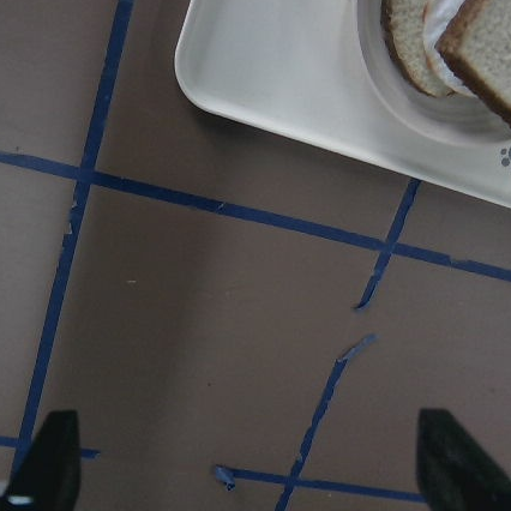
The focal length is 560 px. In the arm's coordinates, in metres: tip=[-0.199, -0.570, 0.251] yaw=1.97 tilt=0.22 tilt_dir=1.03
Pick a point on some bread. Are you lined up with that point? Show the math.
Bread: pixel (510, 42)
Going straight down, the gripper lands at: (173, 206)
Gap right in the image ≈ 0.212 m
Gap up in the image ≈ 0.108 m
Image right, in the arm's axes = (cos(yaw), sin(yaw)) = (cos(1.97), sin(1.97)) = (-0.389, 0.921)
Image up, in the arm's axes = (-sin(yaw), cos(yaw)) = (-0.921, -0.389)
Move = gap right * image right + gap up * image up = 0.212 * (-0.389, 0.921) + 0.108 * (-0.921, -0.389) = (-0.182, 0.153) m
New position = tip + move = (-0.199, -0.570) + (-0.182, 0.153) = (-0.381, -0.417) m
Length of the move = sqrt((-0.182)^2 + 0.153^2) = 0.238 m
Lined up (within 0.02 m)? 0.238 >= 0.02, so no
